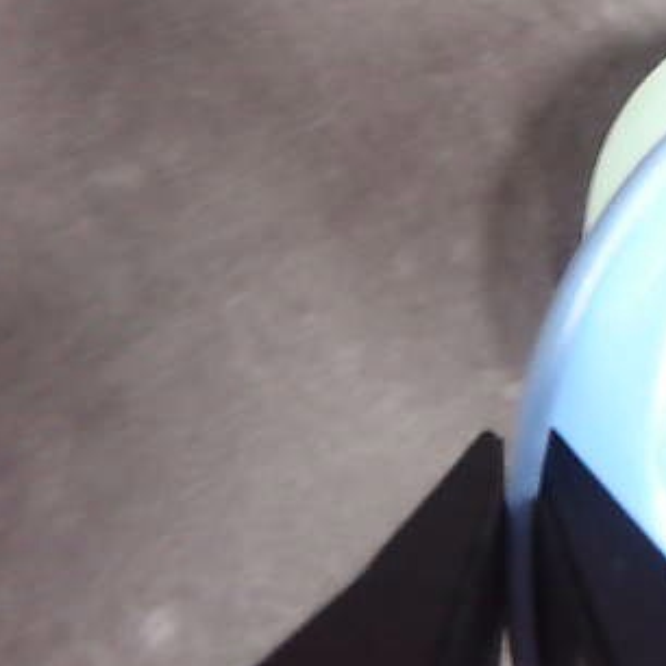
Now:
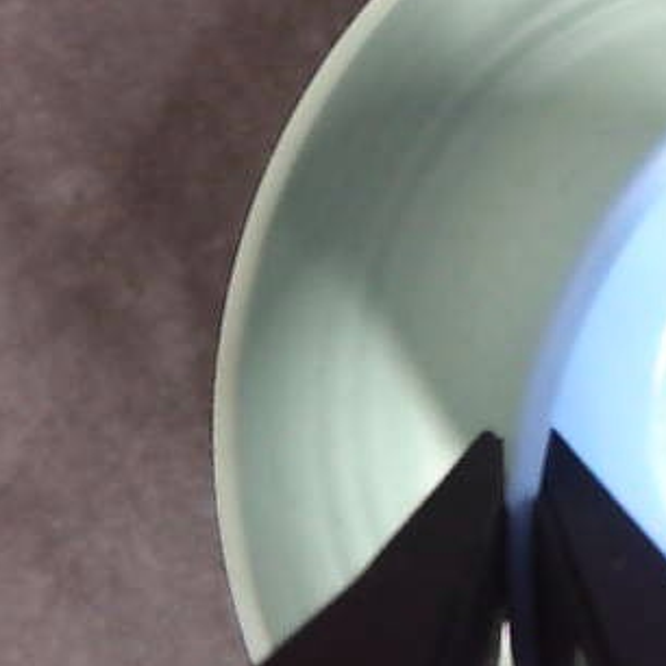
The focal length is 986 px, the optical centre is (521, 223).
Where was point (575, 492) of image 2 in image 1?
on the gripper
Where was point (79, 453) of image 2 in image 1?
[495, 254]
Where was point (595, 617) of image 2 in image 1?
on the gripper
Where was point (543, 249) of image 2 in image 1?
out of view
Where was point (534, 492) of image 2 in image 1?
on the gripper
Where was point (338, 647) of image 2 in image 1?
on the gripper
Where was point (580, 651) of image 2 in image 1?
on the gripper
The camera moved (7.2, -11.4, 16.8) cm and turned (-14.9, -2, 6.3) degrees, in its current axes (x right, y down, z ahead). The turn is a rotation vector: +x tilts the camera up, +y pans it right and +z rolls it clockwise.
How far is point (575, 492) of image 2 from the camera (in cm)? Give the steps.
Match in image 1: it moves with the camera, so can't triangulate
Depth ≈ 10.2 cm
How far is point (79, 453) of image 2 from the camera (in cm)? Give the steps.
Match in image 1: (495, 254)
Lens distortion: small
Without the rotation = (495, 254) rotated by (14.9, 2, -6.3) degrees = (519, -5)
Shift in y = -5 - 453 = -458 px
Pixels from centre = -5 - 223 = -228 px
Depth = (focal length · move down - pixels from centre · move ahead) / shift = (986 · (-11.4) - (-228) · 16.8) / (-458) = (-11240.4 - (-3830.4)) / (-458) = -7410 / (-458) = 16.2 cm
